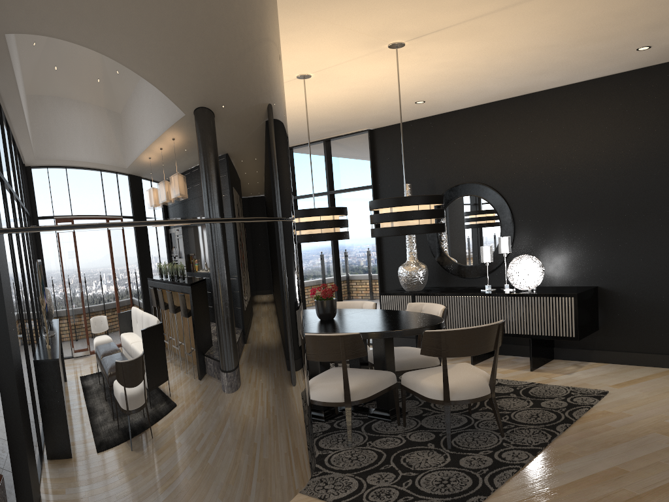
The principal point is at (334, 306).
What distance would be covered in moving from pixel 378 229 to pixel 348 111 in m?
2.52

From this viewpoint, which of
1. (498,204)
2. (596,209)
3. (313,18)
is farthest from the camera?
(498,204)

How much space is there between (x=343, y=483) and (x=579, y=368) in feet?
10.6

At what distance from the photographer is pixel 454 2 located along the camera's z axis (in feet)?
11.0

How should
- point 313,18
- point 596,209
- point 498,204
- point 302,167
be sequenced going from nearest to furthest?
point 313,18 < point 596,209 < point 498,204 < point 302,167

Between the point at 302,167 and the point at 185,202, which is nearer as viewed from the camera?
the point at 185,202

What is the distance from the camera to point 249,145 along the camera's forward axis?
111cm

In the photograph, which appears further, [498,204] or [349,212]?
[349,212]

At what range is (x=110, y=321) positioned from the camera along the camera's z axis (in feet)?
3.03

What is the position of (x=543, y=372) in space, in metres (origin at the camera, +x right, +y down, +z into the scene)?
(2.01, 0.64, 5.53)

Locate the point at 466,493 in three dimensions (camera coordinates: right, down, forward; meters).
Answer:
(0.71, 1.01, 3.11)

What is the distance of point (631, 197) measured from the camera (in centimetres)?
537

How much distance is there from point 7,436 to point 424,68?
4.52m

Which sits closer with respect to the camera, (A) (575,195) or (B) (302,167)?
(A) (575,195)

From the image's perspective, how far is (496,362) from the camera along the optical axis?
3863 millimetres

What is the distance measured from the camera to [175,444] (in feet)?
3.27

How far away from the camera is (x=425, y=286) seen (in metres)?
6.97

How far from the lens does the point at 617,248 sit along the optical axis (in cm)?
551

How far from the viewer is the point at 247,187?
43.5 inches

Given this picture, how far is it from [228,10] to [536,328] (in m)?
4.99

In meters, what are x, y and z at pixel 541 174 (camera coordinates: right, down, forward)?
(2.11, -1.34, 5.88)

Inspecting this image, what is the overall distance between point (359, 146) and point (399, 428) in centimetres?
425

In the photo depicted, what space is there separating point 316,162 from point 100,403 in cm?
720
